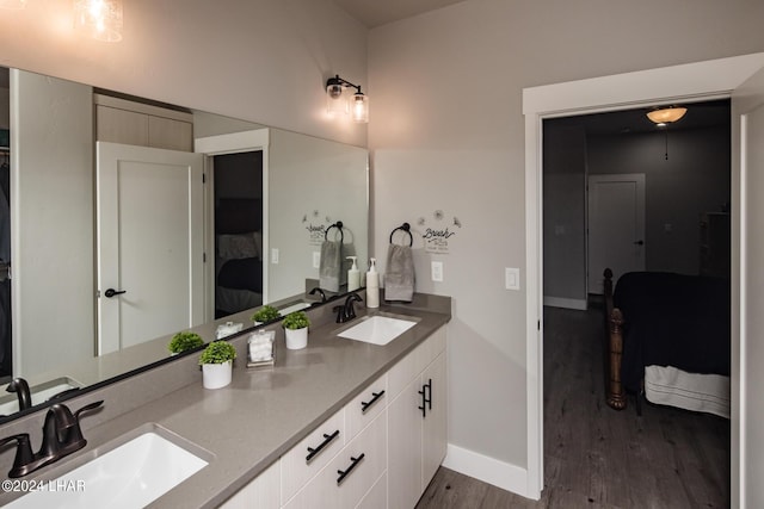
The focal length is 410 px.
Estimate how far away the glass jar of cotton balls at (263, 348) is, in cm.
156.3
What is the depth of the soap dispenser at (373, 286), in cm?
239.1
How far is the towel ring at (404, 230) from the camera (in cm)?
242.3
